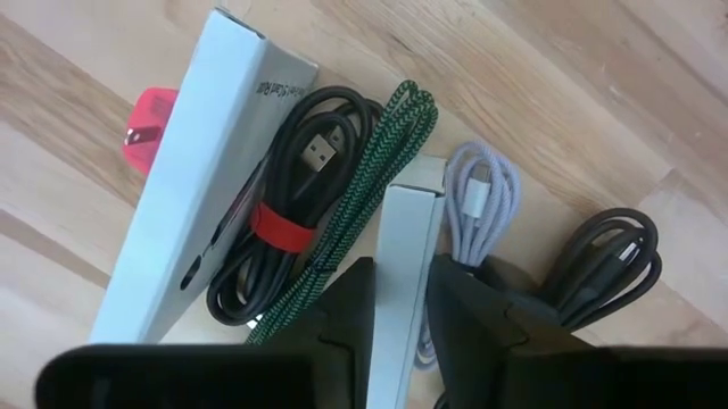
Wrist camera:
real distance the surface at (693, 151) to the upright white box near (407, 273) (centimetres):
16.5
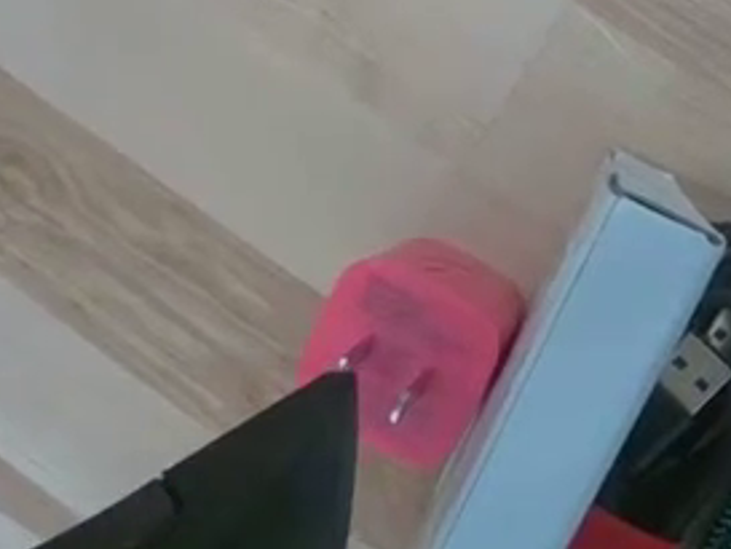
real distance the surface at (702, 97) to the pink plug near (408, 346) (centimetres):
8.2
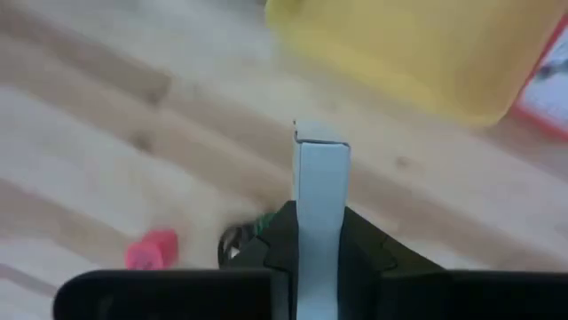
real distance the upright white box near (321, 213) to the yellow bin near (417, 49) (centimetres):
23.6
